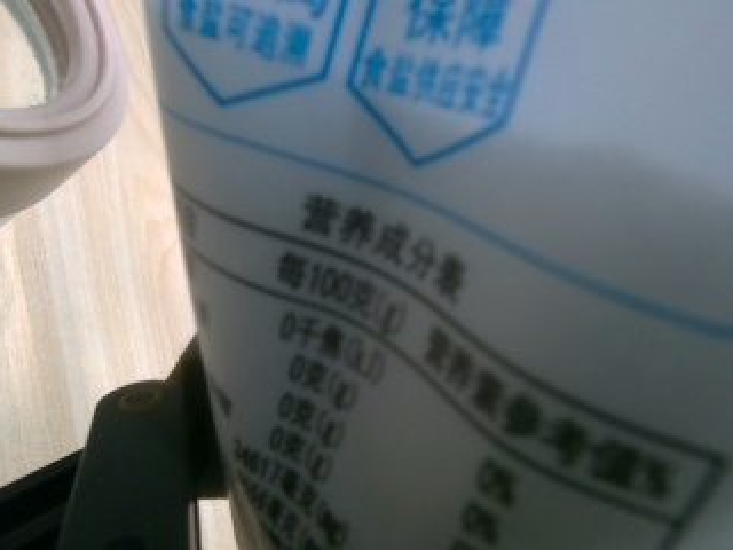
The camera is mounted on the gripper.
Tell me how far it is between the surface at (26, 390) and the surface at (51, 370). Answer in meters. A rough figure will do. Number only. 0.01
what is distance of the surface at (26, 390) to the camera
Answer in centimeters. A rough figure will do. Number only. 14
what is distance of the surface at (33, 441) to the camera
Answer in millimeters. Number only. 134
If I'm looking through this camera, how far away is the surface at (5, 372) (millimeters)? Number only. 135
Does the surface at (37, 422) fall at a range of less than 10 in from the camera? yes
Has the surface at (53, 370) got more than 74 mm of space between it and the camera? yes
